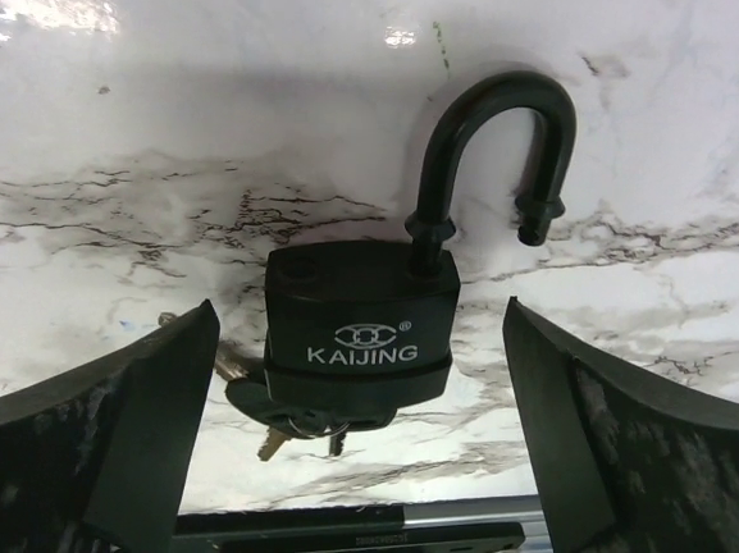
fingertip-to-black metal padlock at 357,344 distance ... 12 millimetres.
